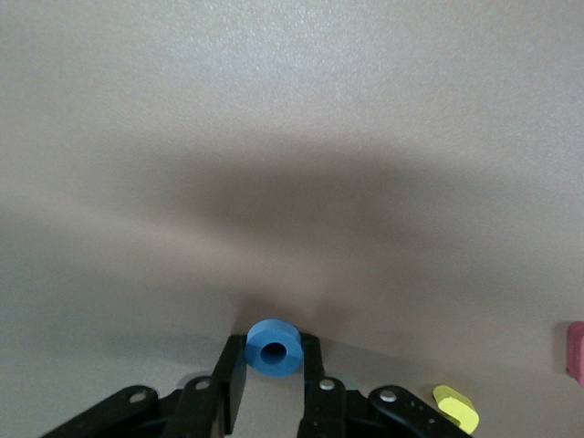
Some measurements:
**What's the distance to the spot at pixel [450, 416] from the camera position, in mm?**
161

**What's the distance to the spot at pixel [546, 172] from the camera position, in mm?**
130

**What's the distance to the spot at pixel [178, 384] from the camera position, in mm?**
163

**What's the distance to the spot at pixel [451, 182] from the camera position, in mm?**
132

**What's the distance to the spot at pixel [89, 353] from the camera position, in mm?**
159

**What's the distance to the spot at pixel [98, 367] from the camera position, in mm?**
161

